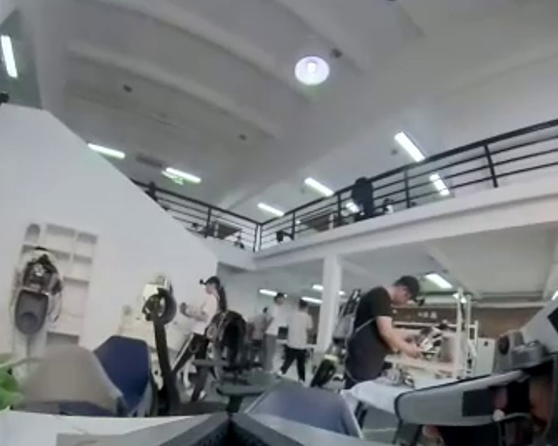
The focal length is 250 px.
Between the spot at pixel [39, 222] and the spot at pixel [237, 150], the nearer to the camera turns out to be the spot at pixel [39, 222].
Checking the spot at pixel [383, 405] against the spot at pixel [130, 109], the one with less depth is the spot at pixel [383, 405].
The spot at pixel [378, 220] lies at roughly 12.9 feet from the camera.
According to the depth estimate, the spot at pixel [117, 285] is 9.1 feet from the camera.
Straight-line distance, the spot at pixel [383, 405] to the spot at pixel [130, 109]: 23.2 feet.
